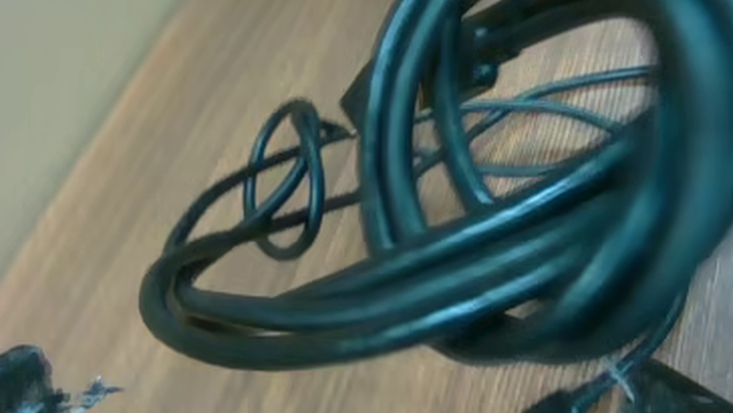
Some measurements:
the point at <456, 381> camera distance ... 28 cm
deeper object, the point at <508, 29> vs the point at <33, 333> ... the point at <33, 333>
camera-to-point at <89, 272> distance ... 41 cm
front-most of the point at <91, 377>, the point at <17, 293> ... the point at <91, 377>
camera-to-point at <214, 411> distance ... 32 cm
